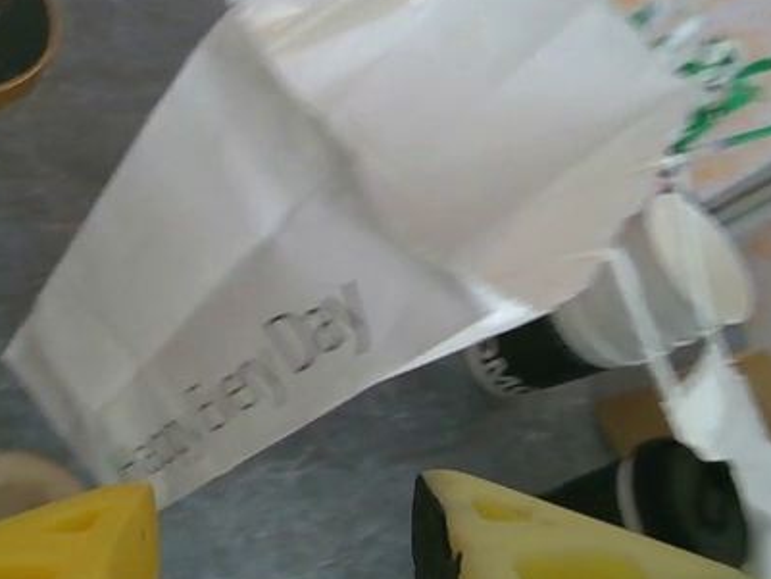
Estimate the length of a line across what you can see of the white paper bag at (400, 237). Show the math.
Actual size ≈ 12.9 cm
Endpoints: (157, 108), (542, 313)
Size in the image = √((542 - 157)² + (313 - 108)²) = 436 px
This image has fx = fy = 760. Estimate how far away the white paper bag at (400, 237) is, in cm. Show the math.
Depth = focal length · actual size / size in the image = 760 · 12.9 / 436 = 22.5 cm
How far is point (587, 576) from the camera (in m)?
0.07
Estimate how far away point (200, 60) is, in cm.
21.9
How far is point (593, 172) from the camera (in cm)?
32.5
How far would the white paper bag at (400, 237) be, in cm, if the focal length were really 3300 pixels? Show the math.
Depth = focal length · actual size / size in the image = 3300 · 12.9 / 436 = 97.6 cm
